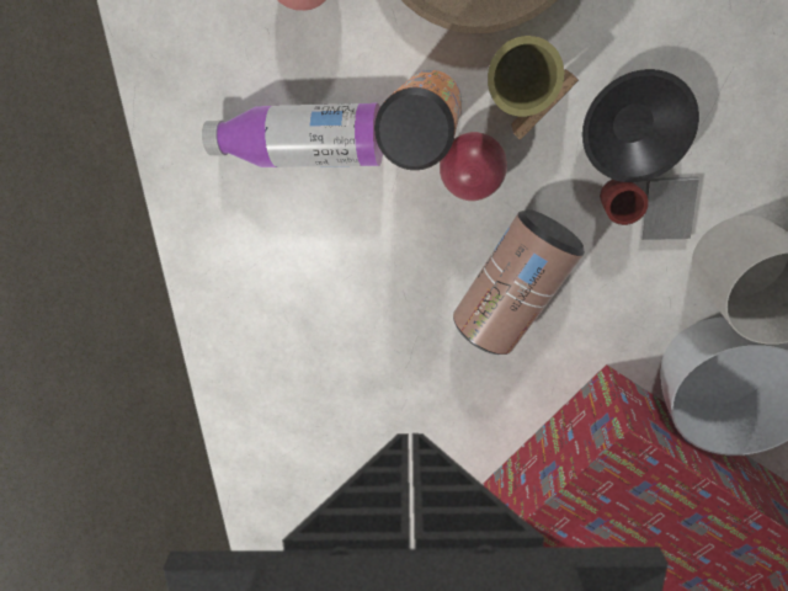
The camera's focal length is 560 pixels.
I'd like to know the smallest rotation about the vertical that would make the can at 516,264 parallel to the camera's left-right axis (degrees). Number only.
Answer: 63
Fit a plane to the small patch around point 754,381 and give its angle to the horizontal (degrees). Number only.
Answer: 1
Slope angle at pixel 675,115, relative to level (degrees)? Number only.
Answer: 41
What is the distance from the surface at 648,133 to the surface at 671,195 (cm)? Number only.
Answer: 5.7
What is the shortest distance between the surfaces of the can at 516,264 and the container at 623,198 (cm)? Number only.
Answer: 3.0
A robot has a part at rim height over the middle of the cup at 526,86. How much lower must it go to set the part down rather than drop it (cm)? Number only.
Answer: 7.6
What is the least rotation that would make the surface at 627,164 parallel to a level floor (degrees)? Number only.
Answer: 42
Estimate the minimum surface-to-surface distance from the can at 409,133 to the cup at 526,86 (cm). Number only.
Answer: 2.4
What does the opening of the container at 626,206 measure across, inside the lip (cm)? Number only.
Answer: 2.7
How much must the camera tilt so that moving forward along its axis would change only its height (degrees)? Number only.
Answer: 28
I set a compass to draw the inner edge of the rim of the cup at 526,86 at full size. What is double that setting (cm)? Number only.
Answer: 4.3
